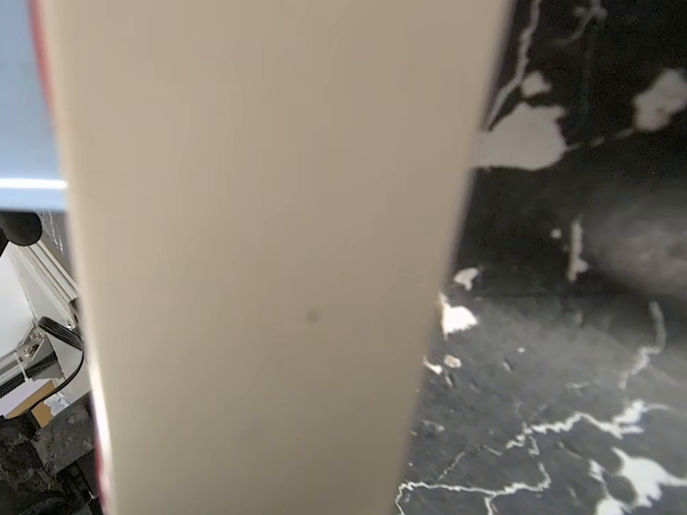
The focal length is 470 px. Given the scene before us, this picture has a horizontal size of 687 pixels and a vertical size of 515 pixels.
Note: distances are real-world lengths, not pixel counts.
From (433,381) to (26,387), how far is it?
2.228ft

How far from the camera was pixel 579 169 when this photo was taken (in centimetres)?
8.9

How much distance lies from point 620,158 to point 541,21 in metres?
0.024

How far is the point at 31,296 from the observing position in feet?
1.633

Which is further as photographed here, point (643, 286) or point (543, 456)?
point (543, 456)

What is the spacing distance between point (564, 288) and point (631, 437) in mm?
31

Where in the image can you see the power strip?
[245,175]

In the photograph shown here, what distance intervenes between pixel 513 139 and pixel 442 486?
104 mm

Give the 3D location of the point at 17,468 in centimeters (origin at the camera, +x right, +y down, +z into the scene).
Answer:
(-20.8, 12.7, 26.5)

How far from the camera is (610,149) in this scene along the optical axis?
0.279 feet

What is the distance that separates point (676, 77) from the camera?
76 mm

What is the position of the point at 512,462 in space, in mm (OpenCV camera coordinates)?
(40, 48, 131)

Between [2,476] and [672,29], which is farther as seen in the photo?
[2,476]

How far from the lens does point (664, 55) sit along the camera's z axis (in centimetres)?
7.6

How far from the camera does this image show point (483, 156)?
0.320 ft

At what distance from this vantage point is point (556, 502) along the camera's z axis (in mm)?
128

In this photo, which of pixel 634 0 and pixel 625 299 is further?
pixel 625 299

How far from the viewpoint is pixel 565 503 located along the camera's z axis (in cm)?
12.6
